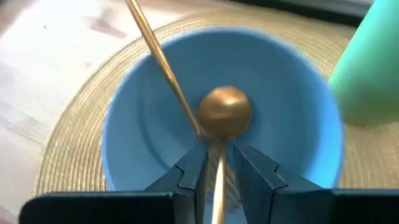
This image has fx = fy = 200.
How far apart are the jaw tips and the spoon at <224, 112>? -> 6.2 cm
